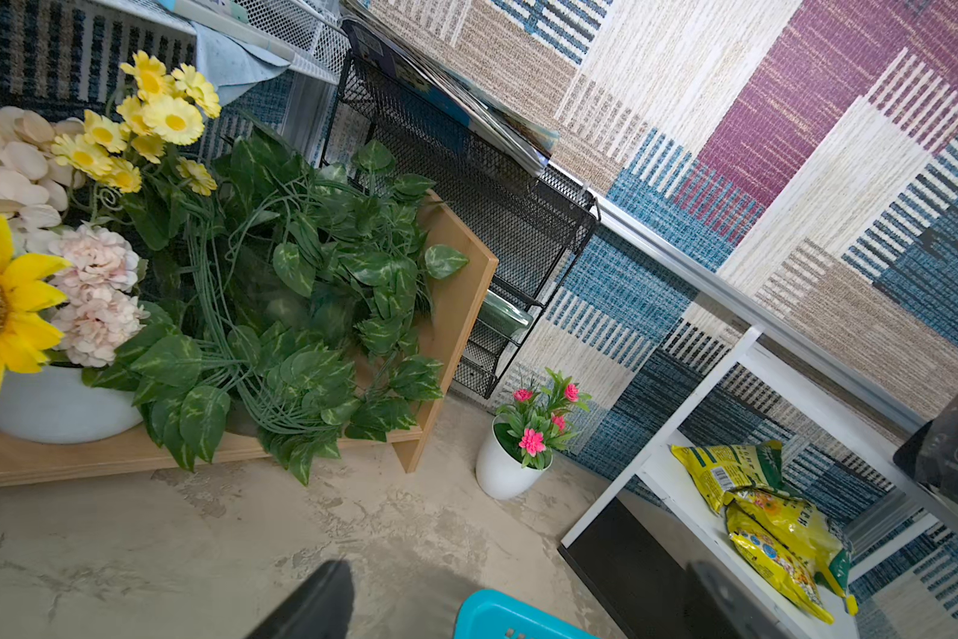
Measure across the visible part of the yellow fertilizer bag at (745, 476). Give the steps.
Real span ≈ 11.7 cm
Endpoints: (692, 480), (781, 475)
Apparent span = √((781 − 692)² + (480 − 475)²) = 89 px
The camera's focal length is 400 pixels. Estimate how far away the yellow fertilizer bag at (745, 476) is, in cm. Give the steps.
Depth = focal length × real span / apparent span = 400 × 11.7 / 89 = 52.6 cm
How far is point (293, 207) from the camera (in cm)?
32.2
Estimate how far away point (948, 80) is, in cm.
50.4
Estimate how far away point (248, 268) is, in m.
0.31
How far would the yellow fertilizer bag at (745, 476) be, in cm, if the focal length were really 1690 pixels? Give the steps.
Depth = focal length × real span / apparent span = 1690 × 11.7 / 89 = 222.2 cm
